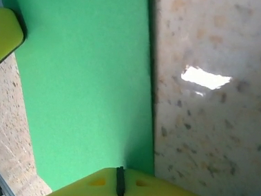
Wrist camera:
**Question:** In this image, is the sheet near (83, 53) over 6 in away from the camera?
**Answer:** no

**Question:** In this image, is pixel (123, 120) over 6.3 in away from the camera?
**Answer:** no

**Question:** In this image, is pixel (30, 72) over 9.9 in away from the camera?
**Answer:** no

